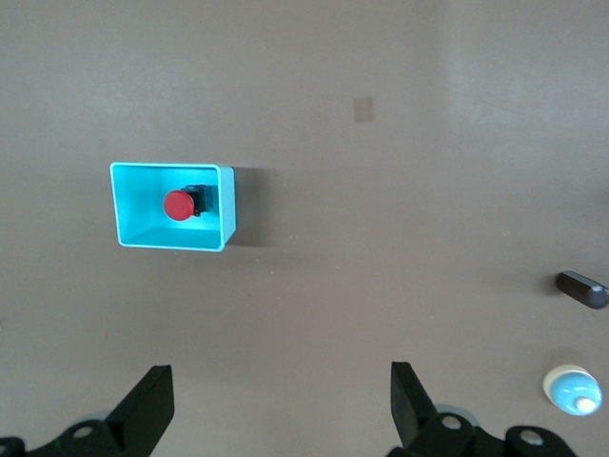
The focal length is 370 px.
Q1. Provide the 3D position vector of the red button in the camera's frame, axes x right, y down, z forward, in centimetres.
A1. (-15.7, -3.4, 44.7)

